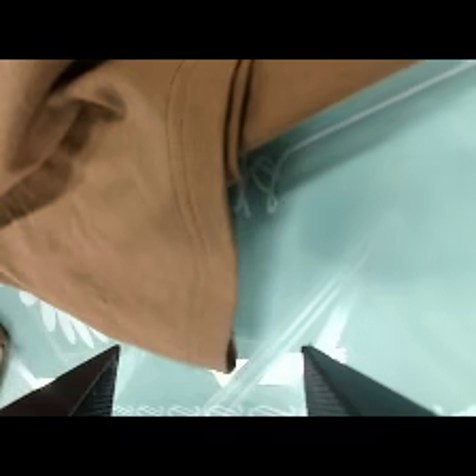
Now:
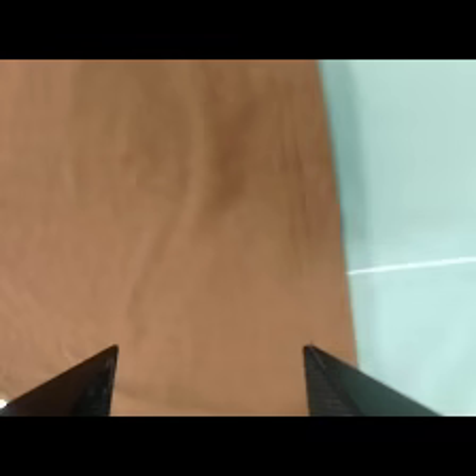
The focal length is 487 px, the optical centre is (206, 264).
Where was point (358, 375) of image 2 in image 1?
on the gripper
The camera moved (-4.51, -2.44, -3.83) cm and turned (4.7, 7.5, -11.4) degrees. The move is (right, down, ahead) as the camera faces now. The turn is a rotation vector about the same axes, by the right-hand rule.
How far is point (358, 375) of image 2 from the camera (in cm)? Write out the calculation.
Match in image 1: it moves with the camera, so can't triangulate
Estimated depth ≈ 16.3 cm
